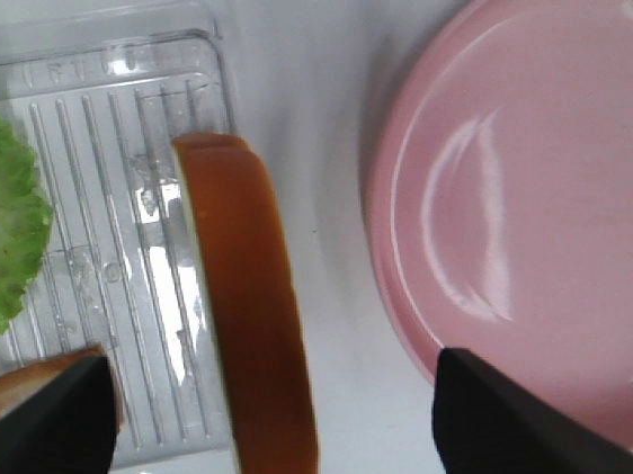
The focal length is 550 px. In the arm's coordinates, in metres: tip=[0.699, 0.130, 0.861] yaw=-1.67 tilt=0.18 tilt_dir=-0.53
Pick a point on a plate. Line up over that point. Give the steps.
Plate: at (501, 188)
Spot straight below the gripper: (270, 391)
Error right in the picture ≈ 0.116 m
Error up in the picture ≈ 0.033 m
Picture right, in the arm's axes = (cos(yaw), sin(yaw)) = (cos(-1.67), sin(-1.67)) = (-0.099, -0.995)
Picture up, in the arm's axes = (-sin(yaw), cos(yaw)) = (0.995, -0.099)
Move = error right × picture right + error up × picture up = 0.116 × (-0.099, -0.995) + 0.033 × (0.995, -0.099) = (0.021, -0.119) m
Goal = tip + move = (0.699, 0.130) + (0.021, -0.119) = (0.720, 0.011) m
Distance to move = √(0.021² + (-0.119)²) = 0.121 m
Lined up already (within 0.02 m)? 0.121 ≥ 0.02, so no
